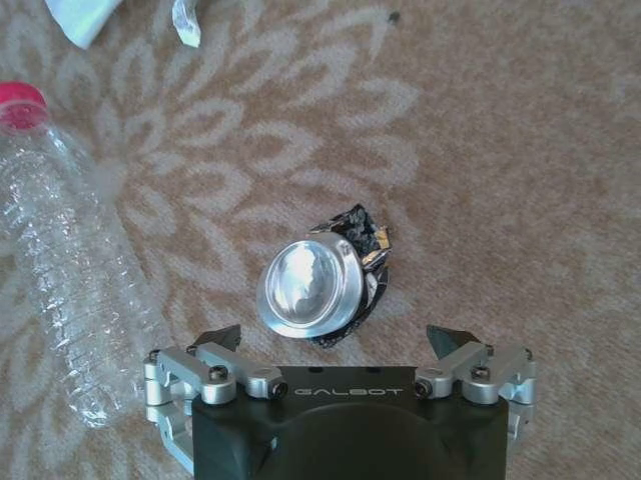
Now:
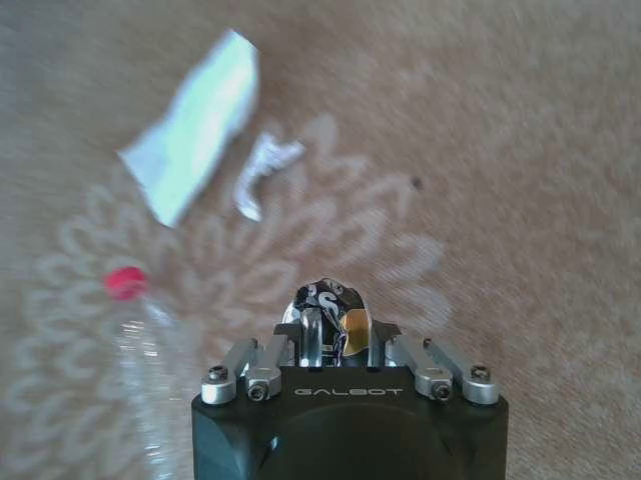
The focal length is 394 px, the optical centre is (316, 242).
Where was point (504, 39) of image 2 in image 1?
out of view
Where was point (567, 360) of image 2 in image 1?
[535, 219]
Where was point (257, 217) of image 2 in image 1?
[198, 44]
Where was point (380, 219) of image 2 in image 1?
[348, 57]
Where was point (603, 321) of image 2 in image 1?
[577, 180]
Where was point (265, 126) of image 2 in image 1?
out of view
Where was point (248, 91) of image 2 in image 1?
out of view
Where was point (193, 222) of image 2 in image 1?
[114, 47]
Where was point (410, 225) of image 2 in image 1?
[382, 66]
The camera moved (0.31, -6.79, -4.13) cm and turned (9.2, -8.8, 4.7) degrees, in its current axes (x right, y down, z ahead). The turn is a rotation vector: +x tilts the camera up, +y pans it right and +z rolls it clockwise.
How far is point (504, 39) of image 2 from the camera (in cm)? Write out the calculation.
In image 1: out of view, so can't triangulate
Depth: about 32.7 cm
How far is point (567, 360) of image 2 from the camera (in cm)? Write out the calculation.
In image 1: (535, 219)
Lens distortion: small
With the camera's turn undone = (535, 219) rotated by (-9.2, 8.8, -4.7) degrees = (622, 261)
Shift in y = 261 - 360 = -99 px
Pixels from centre = 261 - 242 = 19 px
Depth = (focal length * move down - pixels from centre * move ahead) / shift = (394 * (-6.79) - 19 * (-4.13)) / (-99) = (-2675.26 - (-78.47)) / (-99) = -2596.79 / (-99) = 26.2 cm
